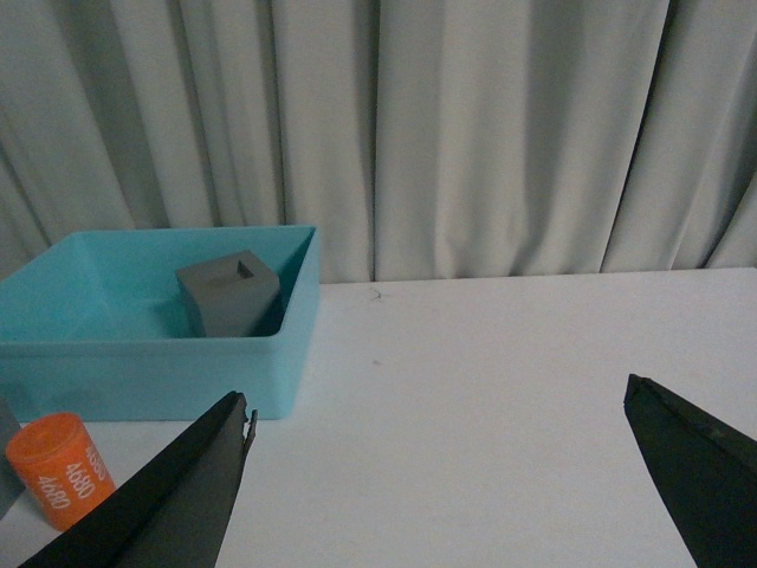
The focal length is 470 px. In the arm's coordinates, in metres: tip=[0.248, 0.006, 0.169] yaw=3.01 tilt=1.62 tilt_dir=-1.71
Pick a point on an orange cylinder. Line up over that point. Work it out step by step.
Orange cylinder: at (57, 468)
Spot straight below the gripper: below the image
Offset right in the image: about -0.237 m
Offset up in the image: about 0.150 m
Image right, in the arm's axes = (cos(yaw), sin(yaw)) = (cos(3.01), sin(3.01)) = (-0.991, 0.131)
Image up, in the arm's axes = (-sin(yaw), cos(yaw)) = (-0.131, -0.991)
Move = offset right * image right + offset up * image up = -0.237 * (-0.991, 0.131) + 0.150 * (-0.131, -0.991) = (0.215, -0.180) m
New position = tip + move = (0.248, 0.006) + (0.215, -0.180) = (0.463, -0.174) m
Length of the move = sqrt(0.215^2 + (-0.180)^2) = 0.280 m
Lined up already (within 0.02 m)? 0.280 >= 0.02, so no
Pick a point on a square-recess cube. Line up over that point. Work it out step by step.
Square-recess cube: at (227, 296)
Spot straight below the gripper: below the image
Offset right in the image: about -0.166 m
Offset up in the image: about 0.342 m
Image right, in the arm's axes = (cos(yaw), sin(yaw)) = (cos(3.01), sin(3.01)) = (-0.991, 0.131)
Image up, in the arm's axes = (-sin(yaw), cos(yaw)) = (-0.131, -0.991)
Move = offset right * image right + offset up * image up = -0.166 * (-0.991, 0.131) + 0.342 * (-0.131, -0.991) = (0.120, -0.361) m
New position = tip + move = (0.248, 0.006) + (0.120, -0.361) = (0.368, -0.355) m
Length of the move = sqrt(0.120^2 + (-0.361)^2) = 0.380 m
Lined up already (within 0.02 m)? 0.380 >= 0.02, so no
